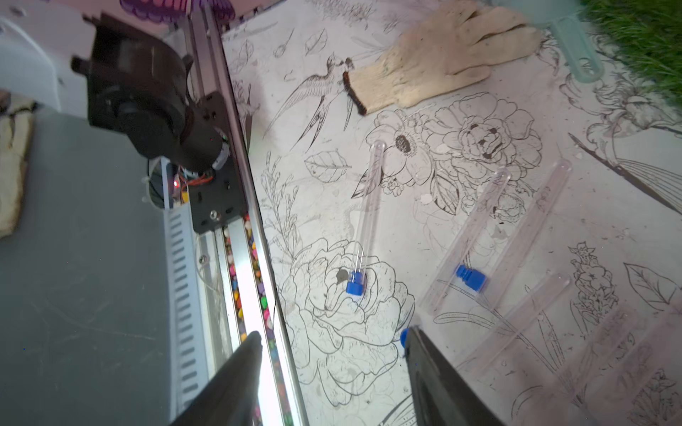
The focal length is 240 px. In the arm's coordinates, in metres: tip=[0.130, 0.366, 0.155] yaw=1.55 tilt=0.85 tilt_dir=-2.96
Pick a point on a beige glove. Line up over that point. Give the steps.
Beige glove: at (437, 59)
Spot straight below the gripper: (371, 322)
Error right in the picture ~ 0.091 m
Error up in the picture ~ 0.265 m
Picture right, in the arm's axes = (cos(yaw), sin(yaw)) = (cos(1.55), sin(1.55)) = (0.021, 1.000)
Picture up, in the arm's axes = (-sin(yaw), cos(yaw)) = (-1.000, 0.021)
Move = error right * picture right + error up * picture up = 0.091 * (0.021, 1.000) + 0.265 * (-1.000, 0.021) = (-0.263, 0.097) m
Target = tip + move = (0.130, 0.366) + (-0.263, 0.097) = (-0.133, 0.463) m
Length of the move = sqrt((-0.263)**2 + 0.097**2) = 0.280 m
Lined up to begin with (within 0.02 m)? 0.280 >= 0.02, so no
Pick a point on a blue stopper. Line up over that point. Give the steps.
Blue stopper: at (472, 277)
Spot straight below the gripper: (371, 322)
Error right in the picture ~ 0.090 m
Error up in the picture ~ 0.036 m
Picture right, in the arm's axes = (cos(yaw), sin(yaw)) = (cos(1.55), sin(1.55)) = (0.021, 1.000)
Picture up, in the arm's axes = (-sin(yaw), cos(yaw)) = (-1.000, 0.021)
Move = error right * picture right + error up * picture up = 0.090 * (0.021, 1.000) + 0.036 * (-1.000, 0.021) = (-0.034, 0.091) m
Target = tip + move = (0.130, 0.366) + (-0.034, 0.091) = (0.096, 0.457) m
Length of the move = sqrt((-0.034)**2 + 0.091**2) = 0.097 m
Lined up to begin with (within 0.02 m)? 0.097 >= 0.02, so no
